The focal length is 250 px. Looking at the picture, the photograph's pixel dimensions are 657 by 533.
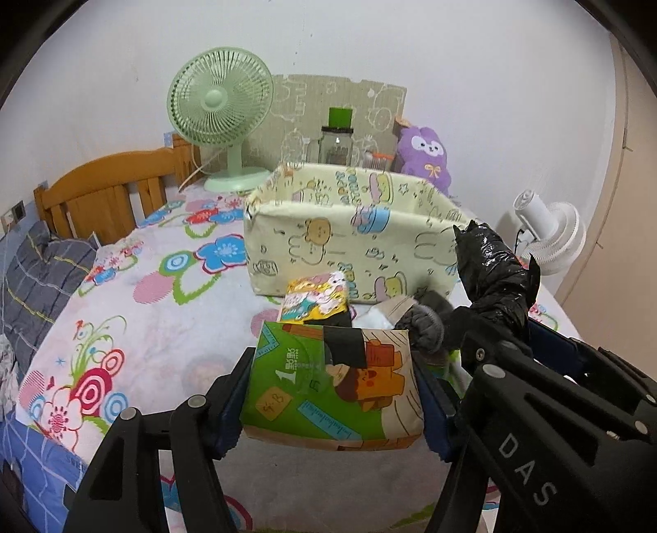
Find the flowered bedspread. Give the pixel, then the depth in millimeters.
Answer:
(124, 328), 189 millimeters

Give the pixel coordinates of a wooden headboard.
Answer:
(106, 192)

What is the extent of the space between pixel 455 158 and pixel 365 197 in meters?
0.53

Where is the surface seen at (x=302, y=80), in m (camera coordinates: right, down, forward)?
(-0.074, -0.531, 0.485)

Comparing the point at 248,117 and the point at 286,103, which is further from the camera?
the point at 286,103

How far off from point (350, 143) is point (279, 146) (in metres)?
0.22

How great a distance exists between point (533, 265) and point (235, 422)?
0.506 feet

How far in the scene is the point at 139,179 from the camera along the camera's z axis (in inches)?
22.21

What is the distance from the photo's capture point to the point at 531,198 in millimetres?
539

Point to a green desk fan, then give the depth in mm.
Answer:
(219,122), 364 mm

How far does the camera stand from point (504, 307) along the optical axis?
0.10m

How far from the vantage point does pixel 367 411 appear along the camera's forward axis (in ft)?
0.29

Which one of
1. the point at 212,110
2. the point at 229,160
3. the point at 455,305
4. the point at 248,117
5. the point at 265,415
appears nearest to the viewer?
the point at 265,415

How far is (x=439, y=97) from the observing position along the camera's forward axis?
0.51 m

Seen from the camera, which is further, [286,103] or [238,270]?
[286,103]

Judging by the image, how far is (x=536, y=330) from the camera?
0.10 meters

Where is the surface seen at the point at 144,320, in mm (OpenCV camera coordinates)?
(-187, 34, 201)

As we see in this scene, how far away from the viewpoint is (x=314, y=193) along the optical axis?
1.037 ft

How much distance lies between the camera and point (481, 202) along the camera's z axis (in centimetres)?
71.5

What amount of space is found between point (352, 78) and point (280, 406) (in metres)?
0.71
